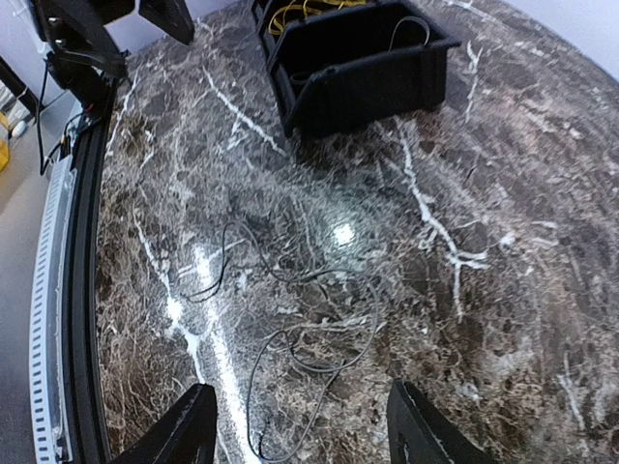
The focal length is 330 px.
left-right and up-down from the tool axis to the black bin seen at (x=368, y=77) = Right 5.7 centimetres / up 9.5 centimetres.
the white perforated strip L/R of the jaws = Left.
the white perforated strip along-axis offset from the jaw tips = 16.6 centimetres.
TCP approach offset of the black bin = 23.1 centimetres.
